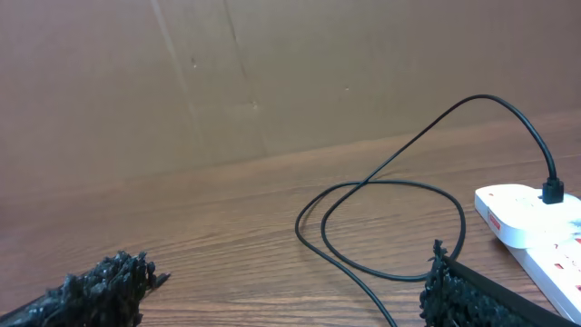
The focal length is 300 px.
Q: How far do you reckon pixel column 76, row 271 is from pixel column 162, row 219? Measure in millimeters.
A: Just about 141 millimeters.
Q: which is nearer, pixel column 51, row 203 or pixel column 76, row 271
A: That's pixel column 76, row 271.
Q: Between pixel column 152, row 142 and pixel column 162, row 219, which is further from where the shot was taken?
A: Pixel column 152, row 142 is farther.
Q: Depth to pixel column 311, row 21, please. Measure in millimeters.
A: Maybe 536 millimeters.
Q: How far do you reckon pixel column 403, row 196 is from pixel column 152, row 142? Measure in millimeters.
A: roughly 560 millimeters
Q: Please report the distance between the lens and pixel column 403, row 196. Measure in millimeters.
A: That's 416 millimeters.
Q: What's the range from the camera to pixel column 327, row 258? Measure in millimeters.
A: It's 326 millimeters away.
